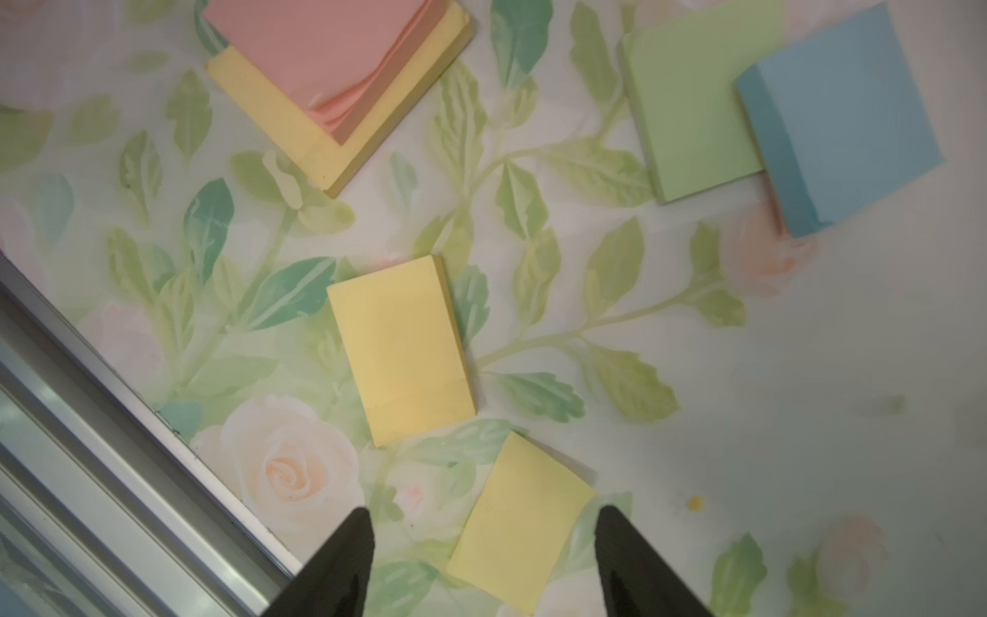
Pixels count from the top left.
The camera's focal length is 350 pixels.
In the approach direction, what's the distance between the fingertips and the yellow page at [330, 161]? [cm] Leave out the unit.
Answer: 11.9
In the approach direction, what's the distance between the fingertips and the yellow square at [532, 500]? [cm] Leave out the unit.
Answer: 6.3
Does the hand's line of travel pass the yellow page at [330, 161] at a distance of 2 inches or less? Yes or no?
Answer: No
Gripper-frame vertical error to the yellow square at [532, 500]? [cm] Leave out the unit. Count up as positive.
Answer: -7.4
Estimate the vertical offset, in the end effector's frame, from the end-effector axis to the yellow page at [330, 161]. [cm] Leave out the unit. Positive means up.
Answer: 7.8
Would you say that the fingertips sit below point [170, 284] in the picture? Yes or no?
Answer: Yes
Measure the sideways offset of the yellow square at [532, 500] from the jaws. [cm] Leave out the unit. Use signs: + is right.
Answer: 2.5
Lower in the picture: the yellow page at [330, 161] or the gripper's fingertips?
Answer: The gripper's fingertips
